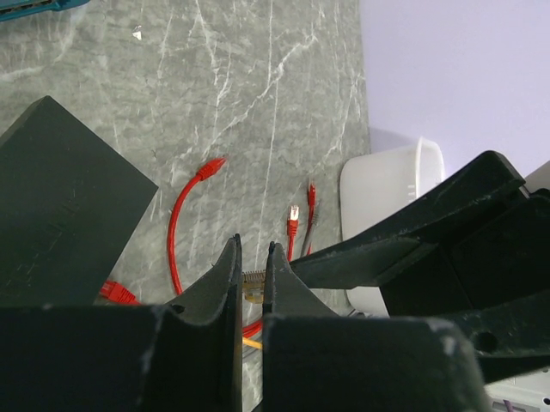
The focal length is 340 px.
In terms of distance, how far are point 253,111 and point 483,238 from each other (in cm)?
32.6

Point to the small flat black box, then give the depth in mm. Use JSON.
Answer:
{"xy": [60, 206], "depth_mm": 215}

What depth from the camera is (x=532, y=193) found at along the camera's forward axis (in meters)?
0.148

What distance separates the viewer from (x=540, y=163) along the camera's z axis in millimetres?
641

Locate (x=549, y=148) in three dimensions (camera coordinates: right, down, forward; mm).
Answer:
(523, -114, 630)

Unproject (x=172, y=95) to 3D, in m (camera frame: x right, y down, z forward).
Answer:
(-0.097, -0.108, 0.322)

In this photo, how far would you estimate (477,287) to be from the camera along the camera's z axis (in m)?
0.156

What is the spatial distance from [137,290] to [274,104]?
11.88 inches

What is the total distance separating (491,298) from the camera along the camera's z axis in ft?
0.493

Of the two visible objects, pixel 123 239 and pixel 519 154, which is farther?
pixel 519 154

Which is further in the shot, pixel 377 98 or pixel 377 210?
pixel 377 98

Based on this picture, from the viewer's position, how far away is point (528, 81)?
63.4 centimetres

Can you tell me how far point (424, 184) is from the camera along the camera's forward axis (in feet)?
2.387

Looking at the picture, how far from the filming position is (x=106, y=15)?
27.0cm

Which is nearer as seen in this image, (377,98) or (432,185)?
(432,185)

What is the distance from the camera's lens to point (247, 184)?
1.351 feet

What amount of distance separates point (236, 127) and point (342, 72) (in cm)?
36.8

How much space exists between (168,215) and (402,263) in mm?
215
